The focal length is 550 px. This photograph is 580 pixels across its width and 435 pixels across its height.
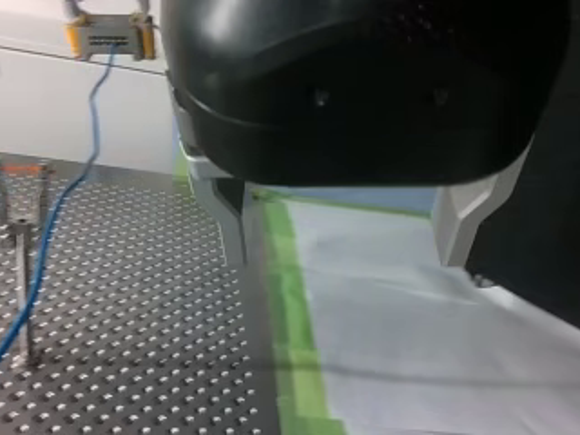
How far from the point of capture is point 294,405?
448 mm

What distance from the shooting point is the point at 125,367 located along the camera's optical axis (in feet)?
1.471

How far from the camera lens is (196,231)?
67.5cm

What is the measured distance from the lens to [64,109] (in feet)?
3.874

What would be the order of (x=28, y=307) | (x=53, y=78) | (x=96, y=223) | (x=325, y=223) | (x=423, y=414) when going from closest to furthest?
1. (x=28, y=307)
2. (x=423, y=414)
3. (x=96, y=223)
4. (x=325, y=223)
5. (x=53, y=78)

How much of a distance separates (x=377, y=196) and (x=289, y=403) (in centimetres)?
52.7

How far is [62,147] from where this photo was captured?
3.993 ft

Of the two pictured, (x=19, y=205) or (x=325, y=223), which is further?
(x=325, y=223)

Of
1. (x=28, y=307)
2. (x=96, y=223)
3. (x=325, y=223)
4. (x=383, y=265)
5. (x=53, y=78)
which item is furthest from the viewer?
(x=53, y=78)

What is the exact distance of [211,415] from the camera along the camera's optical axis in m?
0.419

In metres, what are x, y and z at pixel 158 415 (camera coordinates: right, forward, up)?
(-0.098, 0.408, -0.148)

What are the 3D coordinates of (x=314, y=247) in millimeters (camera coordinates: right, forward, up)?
(31, 705, -38)

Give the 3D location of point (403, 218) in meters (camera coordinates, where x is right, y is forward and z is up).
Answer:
(0.177, 0.854, -0.001)

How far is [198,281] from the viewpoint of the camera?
0.580 metres

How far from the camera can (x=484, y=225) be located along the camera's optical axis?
75.0cm

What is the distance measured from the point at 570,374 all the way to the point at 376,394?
0.238 meters

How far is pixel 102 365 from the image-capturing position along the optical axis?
44.5 cm

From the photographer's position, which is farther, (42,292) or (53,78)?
(53,78)

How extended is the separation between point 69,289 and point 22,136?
793mm

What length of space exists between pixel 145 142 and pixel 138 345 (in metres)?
0.836

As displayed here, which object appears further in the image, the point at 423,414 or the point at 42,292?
the point at 42,292

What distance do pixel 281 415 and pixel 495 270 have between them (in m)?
0.434

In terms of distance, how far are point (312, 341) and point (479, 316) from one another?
0.238 meters
